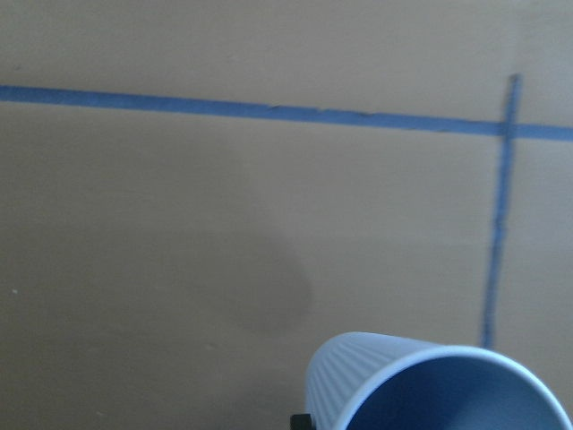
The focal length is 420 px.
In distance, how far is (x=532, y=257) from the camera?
29.8 centimetres

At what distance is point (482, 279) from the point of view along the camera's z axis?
29.6cm

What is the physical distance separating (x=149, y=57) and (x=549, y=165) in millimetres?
285

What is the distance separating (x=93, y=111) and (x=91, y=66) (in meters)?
0.028

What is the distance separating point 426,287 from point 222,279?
142mm

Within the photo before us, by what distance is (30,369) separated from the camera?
0.271m

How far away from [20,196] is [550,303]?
371 millimetres

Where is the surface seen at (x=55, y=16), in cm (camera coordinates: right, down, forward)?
(-14.6, -12.7, 26.2)

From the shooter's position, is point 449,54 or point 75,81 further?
point 449,54

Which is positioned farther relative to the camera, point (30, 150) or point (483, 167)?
point (483, 167)

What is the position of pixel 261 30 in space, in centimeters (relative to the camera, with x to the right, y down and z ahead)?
(-1.7, -12.3, 27.4)

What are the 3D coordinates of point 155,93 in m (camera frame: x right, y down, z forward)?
(-0.085, -0.080, 0.270)

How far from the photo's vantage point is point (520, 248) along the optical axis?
0.975 feet

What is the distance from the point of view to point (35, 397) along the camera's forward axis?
0.273 metres

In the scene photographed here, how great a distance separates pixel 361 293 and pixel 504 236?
0.363ft

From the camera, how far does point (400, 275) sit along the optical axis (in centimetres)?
29.1

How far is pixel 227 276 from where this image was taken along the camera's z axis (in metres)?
0.280

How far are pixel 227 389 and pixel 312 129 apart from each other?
18.5 cm

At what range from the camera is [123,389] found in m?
0.277

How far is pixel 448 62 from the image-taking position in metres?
0.286
